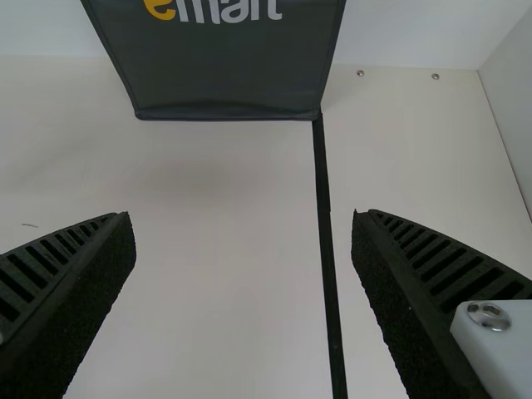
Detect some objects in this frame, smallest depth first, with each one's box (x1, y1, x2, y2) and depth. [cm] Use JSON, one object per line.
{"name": "dark gray emart bag", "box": [81, 0, 345, 121], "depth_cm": 41.4}
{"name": "black strap", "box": [313, 111, 347, 399], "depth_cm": 42.7}

